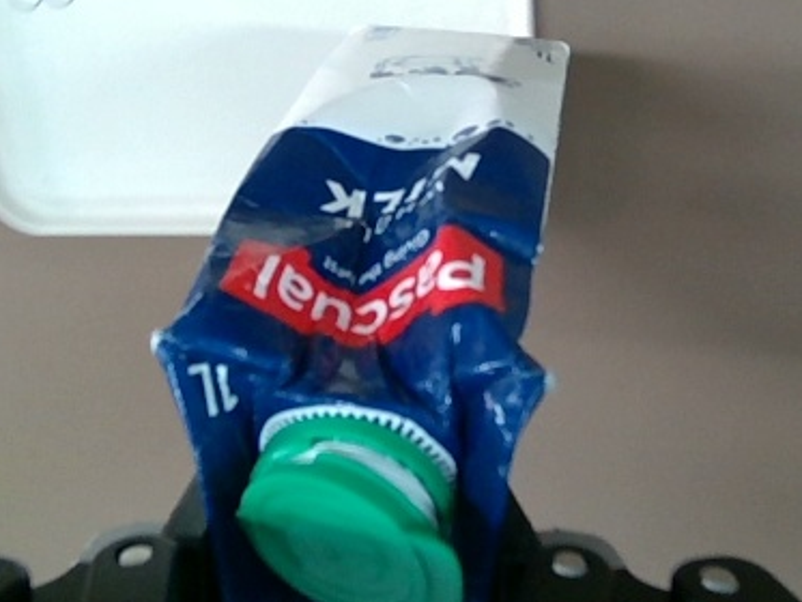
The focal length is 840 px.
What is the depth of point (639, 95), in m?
0.388
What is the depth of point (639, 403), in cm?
44.4
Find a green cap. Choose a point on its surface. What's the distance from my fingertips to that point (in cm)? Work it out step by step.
Where the fingertips would meet: at (361, 493), depth ≈ 16.4 cm
Green cap: at (347, 510), depth ≈ 11.4 cm
Forward = object depth - fingertip depth = 11.4 - 16.4 = -5.0 cm
Right of the fingertips ≈ 0.1 cm
Down from the fingertips ≈ -1.6 cm
Straight-line distance = √(forward² + right² + down²) = √((-5.0)² + 0.1² + (-1.6)²) = 5.3 cm
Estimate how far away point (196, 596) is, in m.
0.123
